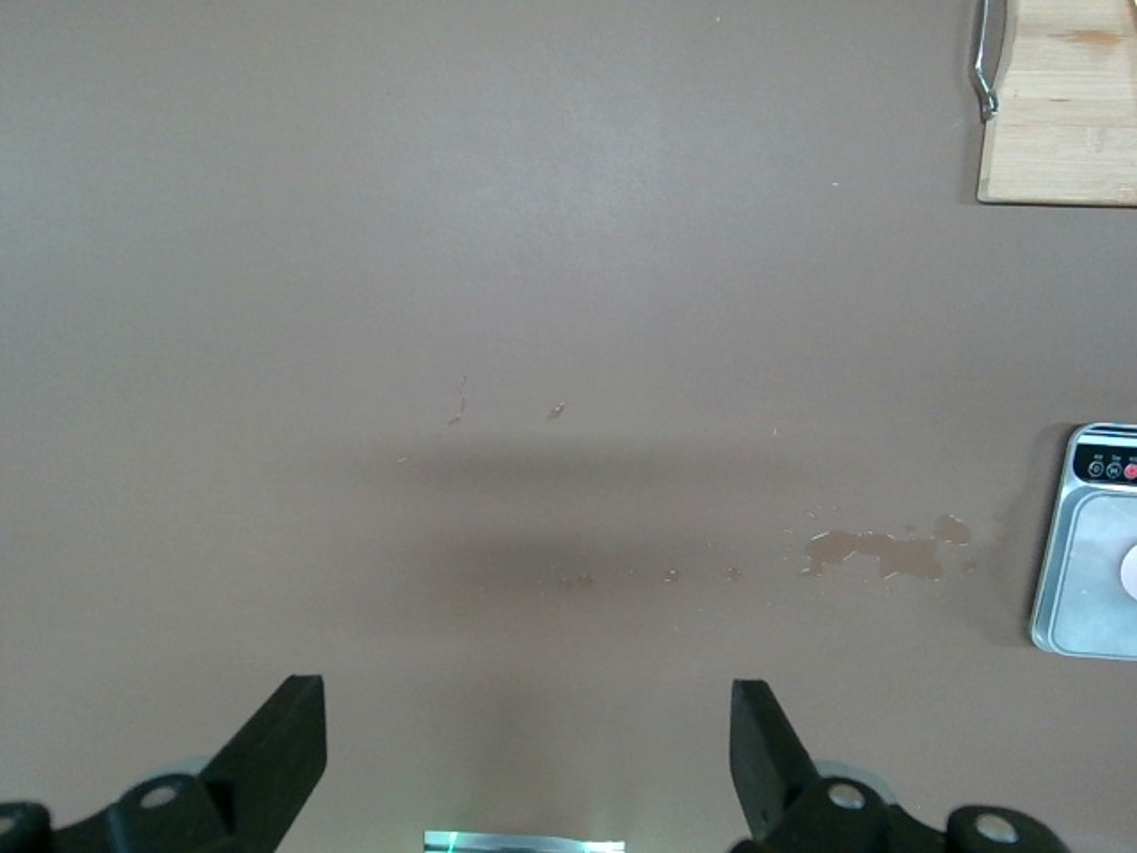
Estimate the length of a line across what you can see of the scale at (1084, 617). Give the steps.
Actual size ≈ 19.7 cm
Edges: (1084, 427), (1084, 656)
Size in the image = 656 − 427 = 229 px
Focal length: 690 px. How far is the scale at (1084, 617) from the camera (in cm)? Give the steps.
Depth = focal length × actual size / size in the image = 690 × 19.7 / 229 = 59.4 cm
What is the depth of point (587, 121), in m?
0.535
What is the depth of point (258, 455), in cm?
59.7
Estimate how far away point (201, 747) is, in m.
0.657
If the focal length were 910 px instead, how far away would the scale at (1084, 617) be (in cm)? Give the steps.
Depth = focal length × actual size / size in the image = 910 × 19.7 / 229 = 78.3 cm
